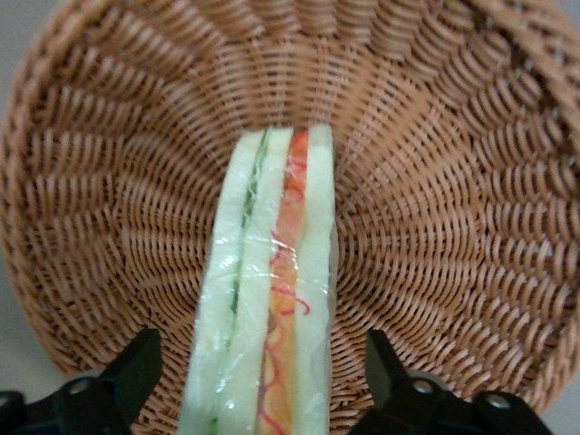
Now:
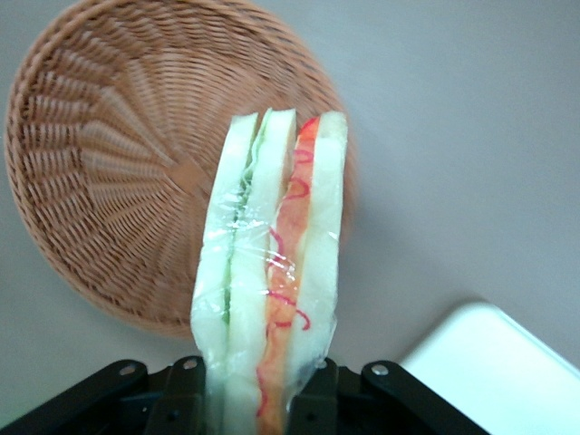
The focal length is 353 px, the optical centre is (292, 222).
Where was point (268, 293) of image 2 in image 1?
moved
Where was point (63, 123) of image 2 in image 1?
[99, 133]
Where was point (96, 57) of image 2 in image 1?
[173, 32]
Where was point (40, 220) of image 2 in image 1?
[40, 286]
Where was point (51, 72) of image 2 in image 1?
[92, 50]
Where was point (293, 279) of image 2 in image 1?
moved
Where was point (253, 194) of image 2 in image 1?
moved
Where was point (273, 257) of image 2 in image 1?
moved
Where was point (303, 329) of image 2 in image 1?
moved
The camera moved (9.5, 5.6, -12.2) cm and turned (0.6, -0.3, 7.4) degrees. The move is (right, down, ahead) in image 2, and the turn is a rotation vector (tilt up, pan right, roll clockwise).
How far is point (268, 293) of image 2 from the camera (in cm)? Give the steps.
In image 1: it moved, so can't triangulate
Depth ≈ 10.9 cm
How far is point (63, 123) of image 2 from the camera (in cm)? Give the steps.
In image 1: (99, 133)
Lens distortion: small
With the camera's turn undone = (99, 133) rotated by (-0.6, 0.3, -7.4) degrees = (92, 162)
Disparity in y = 162 − 123 = 39 px
Pixels from centre = 162 − 222 = -60 px
Depth = (focal length × move down − pixels from centre × move ahead) ÷ disparity = (353 × 5.6 − (-60) × (-12.2)) ÷ 39 = (1976.8 − 732) ÷ 39 = 1244.8 ÷ 39 = 31.9 cm
